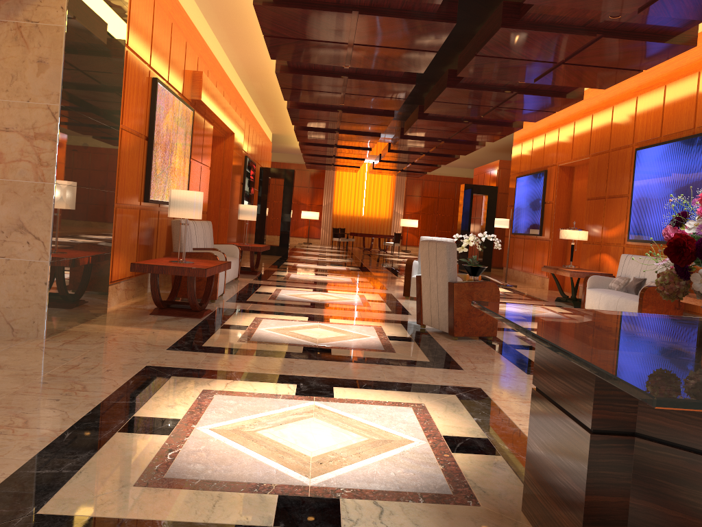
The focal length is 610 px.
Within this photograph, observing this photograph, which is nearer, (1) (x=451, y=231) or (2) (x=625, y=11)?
(2) (x=625, y=11)

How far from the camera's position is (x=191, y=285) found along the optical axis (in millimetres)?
5916

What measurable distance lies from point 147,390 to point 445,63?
30.2 feet

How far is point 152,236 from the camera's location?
7.56m

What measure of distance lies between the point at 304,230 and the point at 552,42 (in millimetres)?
22639

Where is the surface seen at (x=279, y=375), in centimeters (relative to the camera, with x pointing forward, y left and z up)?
(414, 49, -92)

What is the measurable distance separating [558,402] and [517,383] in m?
2.45

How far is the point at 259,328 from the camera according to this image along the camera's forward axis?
19.1ft

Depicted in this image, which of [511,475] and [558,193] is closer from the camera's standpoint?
[511,475]

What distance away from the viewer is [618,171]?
10.1 meters

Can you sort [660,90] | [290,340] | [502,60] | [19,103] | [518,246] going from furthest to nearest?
[518,246], [660,90], [502,60], [290,340], [19,103]

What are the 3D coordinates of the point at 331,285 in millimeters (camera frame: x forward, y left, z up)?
(10410, 335, -786)

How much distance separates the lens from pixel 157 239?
25.6ft

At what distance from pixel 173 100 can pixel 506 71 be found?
443cm

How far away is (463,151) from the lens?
16642 millimetres

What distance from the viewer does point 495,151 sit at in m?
22.7

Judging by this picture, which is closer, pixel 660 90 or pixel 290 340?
pixel 290 340

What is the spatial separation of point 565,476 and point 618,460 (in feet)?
0.70

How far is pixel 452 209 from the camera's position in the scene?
29.3m

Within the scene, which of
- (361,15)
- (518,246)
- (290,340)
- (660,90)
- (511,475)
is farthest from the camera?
(518,246)

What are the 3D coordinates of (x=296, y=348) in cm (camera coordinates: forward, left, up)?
(505, 45, -91)

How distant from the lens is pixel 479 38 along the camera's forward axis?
7.44 m

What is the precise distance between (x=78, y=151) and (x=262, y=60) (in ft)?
25.0
